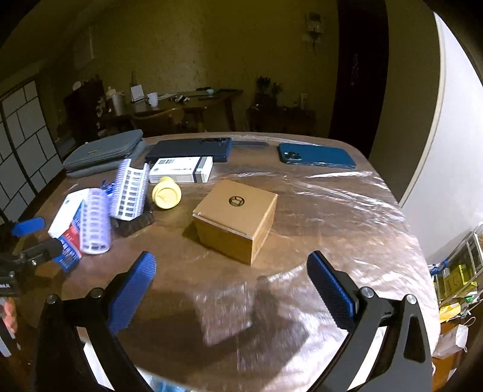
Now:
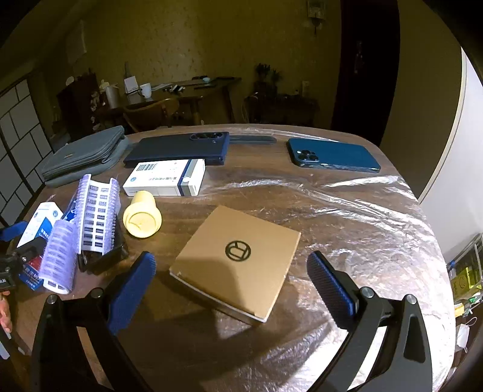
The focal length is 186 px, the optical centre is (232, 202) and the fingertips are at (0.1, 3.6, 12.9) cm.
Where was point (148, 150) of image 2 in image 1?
[166, 150]
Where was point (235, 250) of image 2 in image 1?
[235, 201]
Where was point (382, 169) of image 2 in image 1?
[357, 166]
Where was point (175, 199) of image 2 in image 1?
[190, 184]
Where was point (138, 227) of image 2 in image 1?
[163, 200]
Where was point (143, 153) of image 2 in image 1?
[162, 152]
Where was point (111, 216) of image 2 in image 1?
[141, 193]
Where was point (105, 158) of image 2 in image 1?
[128, 155]
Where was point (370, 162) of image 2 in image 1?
[347, 161]
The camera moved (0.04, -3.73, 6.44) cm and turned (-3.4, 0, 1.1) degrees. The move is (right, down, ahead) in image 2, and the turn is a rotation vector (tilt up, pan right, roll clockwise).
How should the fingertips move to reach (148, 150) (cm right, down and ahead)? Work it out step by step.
In image 1: (166, 150)
Lens distortion: too large to triangulate
Depth ~ 25.4 cm
Right of the camera ~ -12.7 cm
Down from the camera ~ -7.9 cm
Offset = (right, down, depth) - fingertips = (-12.7, -7.9, 25.4) - (0.1, 3.6, 12.9) = (-12.8, -11.5, 12.5) cm
Between the fingers? no
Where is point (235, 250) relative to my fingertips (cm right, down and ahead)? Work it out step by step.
In image 1: (235, 201)
Lens distortion: small
Corrected for the turn = (235, 201) rotated by (3.4, 0, -1.1) degrees = (235, 190)
Disparity in y = 190 - 250 = -60 px
Pixels from centre = 190 - 202 = -12 px
Depth = (focal length * move down - pixels from centre * move ahead) / disparity = (186 * (-3.73) - (-12) * 6.44) / (-60) = (-693.78 - (-77.28)) / (-60) = -616.5 / (-60) = 10.3 cm
Right of the camera = (x - centre x) * depth / focal length = (235 - 232) * 10.3 / 186 = 0.2 cm
Down from the camera = (y - centre y) * depth / focal length = (250 - 202) * 10.3 / 186 = 2.7 cm
Offset = (right, down, depth) - fingertips = (0.2, 2.7, 10.3) - (0.1, 3.6, 12.9) = (0.1, -0.9, -2.6) cm
Between the fingers? maybe
